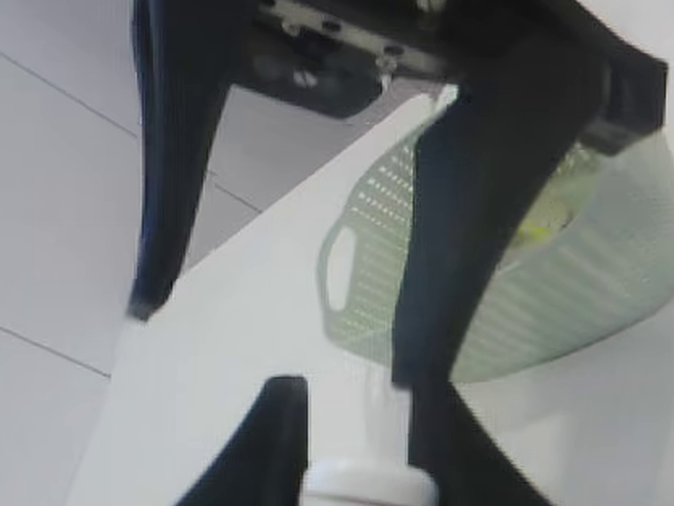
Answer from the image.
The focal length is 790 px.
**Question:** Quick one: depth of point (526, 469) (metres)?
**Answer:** About 0.431 metres

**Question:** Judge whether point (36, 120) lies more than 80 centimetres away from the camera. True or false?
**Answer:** True

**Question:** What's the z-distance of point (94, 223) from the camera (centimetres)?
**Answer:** About 109.3 centimetres

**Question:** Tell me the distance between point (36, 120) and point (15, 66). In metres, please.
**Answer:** About 0.084 metres

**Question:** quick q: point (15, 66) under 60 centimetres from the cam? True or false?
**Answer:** False

